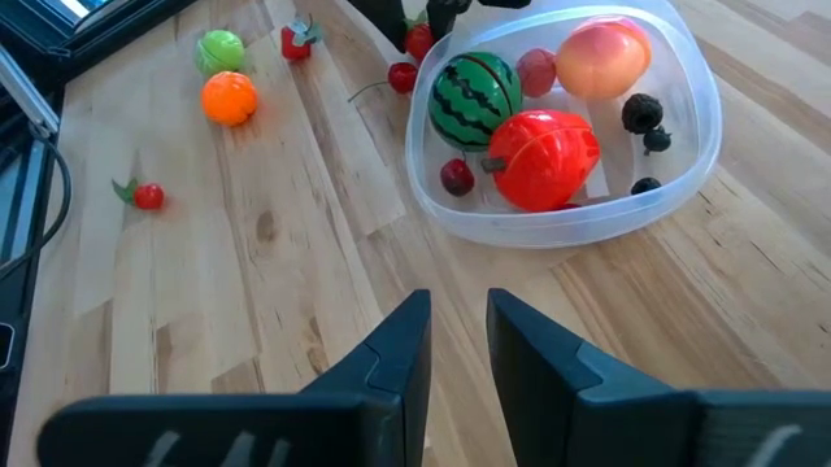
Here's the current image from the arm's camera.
Operator: how should the end effector move to reach the peach-coloured ball at (604, 59), relative to itself
Robot: right: 100 millimeters / up: 68 millimeters / forward: 182 millimeters
Operator: my fingertips and the dark red berry: how far apart?
Robot: about 186 millimeters
Operator: From fingertips to the striped green ball at (477, 99), what's the distance?
Robot: about 195 millimeters
Operator: Which way is the small pink fruit from the fingertips, left or right, and how far?
Robot: right: 70 millimeters
Operator: Estimate how much forward motion is left before the fingertips draw even with the small pink fruit.
Robot: about 227 millimeters
